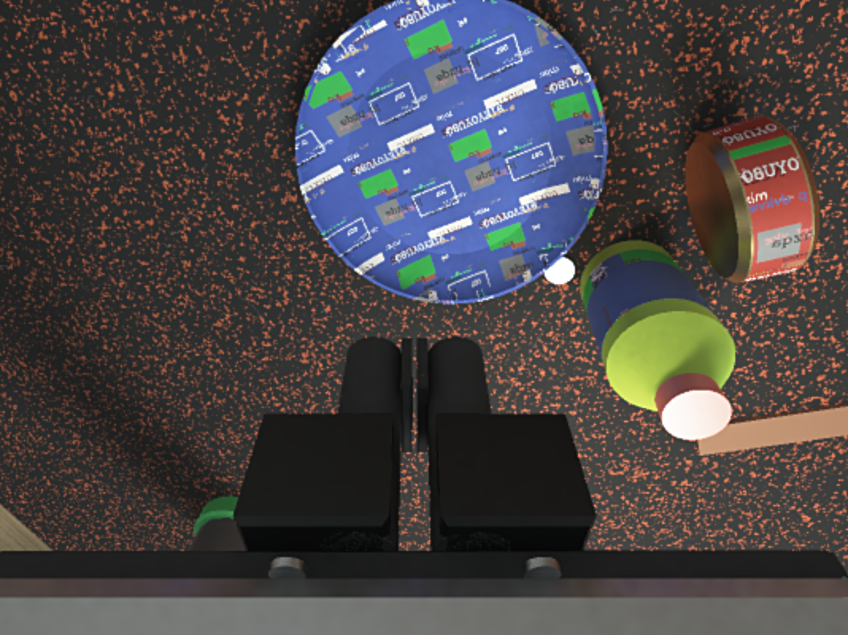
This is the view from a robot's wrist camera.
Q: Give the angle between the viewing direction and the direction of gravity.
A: 32 deg
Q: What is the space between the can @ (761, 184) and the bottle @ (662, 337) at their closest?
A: 0.6in
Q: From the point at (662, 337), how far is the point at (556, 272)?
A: 4.4in
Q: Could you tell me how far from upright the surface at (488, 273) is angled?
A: 57 deg
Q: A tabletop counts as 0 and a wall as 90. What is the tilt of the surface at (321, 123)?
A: 35 deg
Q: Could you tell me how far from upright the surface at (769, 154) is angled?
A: 39 deg
